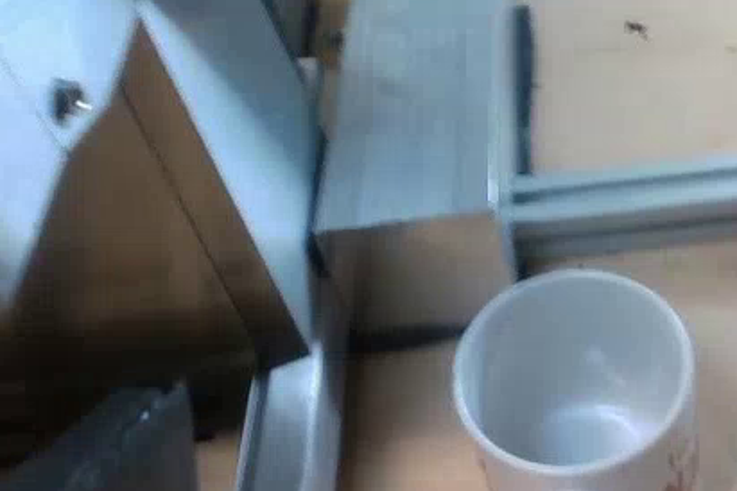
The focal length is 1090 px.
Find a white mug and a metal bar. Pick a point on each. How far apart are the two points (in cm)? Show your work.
White mug: pixel (574, 409), depth ≈ 43.5 cm
Metal bar: pixel (422, 83), depth ≈ 50.5 cm
Difference in the image plane ≈ 15.1 cm
Depth difference = 50.5 - 43.5 = 7.0 cm
Total distance = √(difference in the image plane² + depth difference²) = √(15.1² + 7.0²) = 16.6 cm
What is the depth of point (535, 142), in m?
0.58
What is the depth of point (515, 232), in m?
0.50
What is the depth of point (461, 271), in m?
0.47
